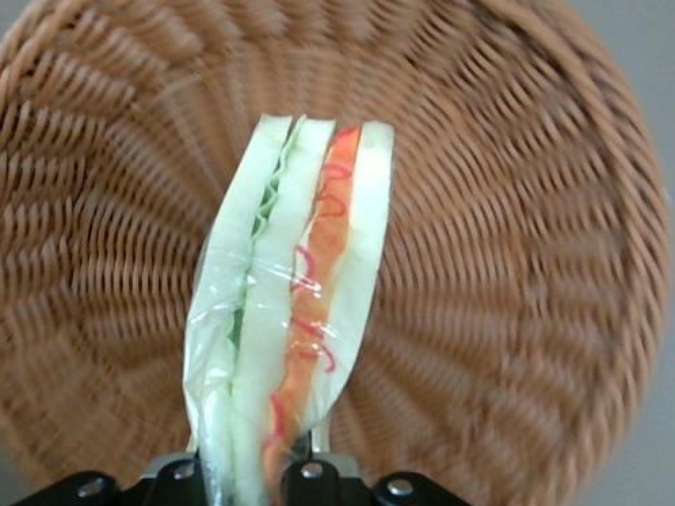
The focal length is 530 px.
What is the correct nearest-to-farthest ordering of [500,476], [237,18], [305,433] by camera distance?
[305,433] → [237,18] → [500,476]

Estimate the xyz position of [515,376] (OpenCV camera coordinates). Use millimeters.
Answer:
(85, 59, 256)

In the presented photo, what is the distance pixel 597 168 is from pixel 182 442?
232 millimetres

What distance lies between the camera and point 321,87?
0.24 meters

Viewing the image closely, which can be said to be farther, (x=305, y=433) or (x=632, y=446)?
(x=632, y=446)

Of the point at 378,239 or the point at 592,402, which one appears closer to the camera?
the point at 378,239

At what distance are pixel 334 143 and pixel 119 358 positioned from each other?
17.1cm

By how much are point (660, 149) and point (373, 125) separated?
0.558 ft

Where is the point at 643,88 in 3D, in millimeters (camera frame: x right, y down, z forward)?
(141, -76, 252)

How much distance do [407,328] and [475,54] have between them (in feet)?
0.42

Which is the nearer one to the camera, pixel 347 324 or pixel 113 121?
pixel 347 324

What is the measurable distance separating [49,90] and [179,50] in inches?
2.18

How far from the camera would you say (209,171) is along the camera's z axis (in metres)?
0.24

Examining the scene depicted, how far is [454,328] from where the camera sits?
0.855 ft

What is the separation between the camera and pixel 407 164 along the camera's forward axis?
243mm

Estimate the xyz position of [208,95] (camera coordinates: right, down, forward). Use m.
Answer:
(-0.059, -0.071, 0.235)

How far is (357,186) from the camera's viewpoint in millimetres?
153

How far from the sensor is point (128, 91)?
226 millimetres

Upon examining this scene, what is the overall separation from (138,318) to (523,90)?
20.2cm

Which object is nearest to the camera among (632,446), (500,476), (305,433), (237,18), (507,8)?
(305,433)

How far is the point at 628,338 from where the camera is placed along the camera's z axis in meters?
0.21

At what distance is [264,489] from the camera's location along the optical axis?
121 millimetres

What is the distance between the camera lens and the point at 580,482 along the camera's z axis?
0.23m
